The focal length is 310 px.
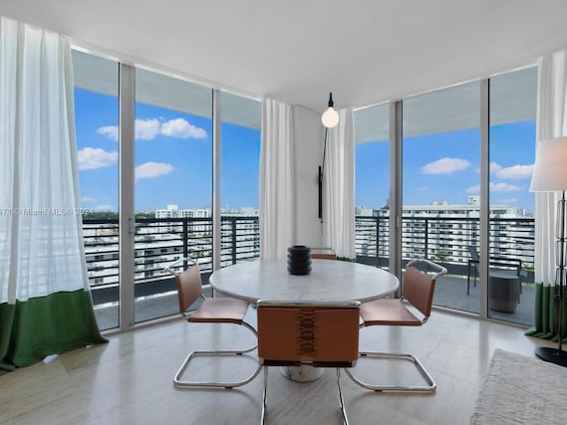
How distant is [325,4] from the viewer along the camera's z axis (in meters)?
2.09

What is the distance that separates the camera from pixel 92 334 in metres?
2.65

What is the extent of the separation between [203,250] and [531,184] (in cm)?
331

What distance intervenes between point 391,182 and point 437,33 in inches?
74.5

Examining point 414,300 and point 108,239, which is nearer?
point 414,300

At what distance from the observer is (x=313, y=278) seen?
2089 millimetres

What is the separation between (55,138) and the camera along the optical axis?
2463 mm

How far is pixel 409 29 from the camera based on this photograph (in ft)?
7.77

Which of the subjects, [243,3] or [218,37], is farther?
[218,37]

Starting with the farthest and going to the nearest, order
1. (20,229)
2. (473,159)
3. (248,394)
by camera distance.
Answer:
1. (473,159)
2. (20,229)
3. (248,394)

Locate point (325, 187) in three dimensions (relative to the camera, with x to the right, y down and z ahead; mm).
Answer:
(626, -371, 4552)

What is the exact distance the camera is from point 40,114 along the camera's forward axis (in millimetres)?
2393

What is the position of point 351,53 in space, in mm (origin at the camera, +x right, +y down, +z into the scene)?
(615, -1446, 2765)

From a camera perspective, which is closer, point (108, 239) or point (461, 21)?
point (461, 21)

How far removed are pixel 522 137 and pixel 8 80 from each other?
4.68 m

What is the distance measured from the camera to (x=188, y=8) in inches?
84.7

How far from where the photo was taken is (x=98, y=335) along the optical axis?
2649 millimetres

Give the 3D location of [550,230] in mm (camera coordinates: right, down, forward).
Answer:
(2442, 164, 2776)

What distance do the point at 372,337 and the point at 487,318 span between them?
146 centimetres

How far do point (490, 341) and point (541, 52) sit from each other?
2.64m

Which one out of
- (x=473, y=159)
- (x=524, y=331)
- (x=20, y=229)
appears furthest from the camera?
(x=473, y=159)

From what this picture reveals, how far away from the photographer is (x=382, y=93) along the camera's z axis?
12.3 ft

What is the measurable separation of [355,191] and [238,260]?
6.30 ft
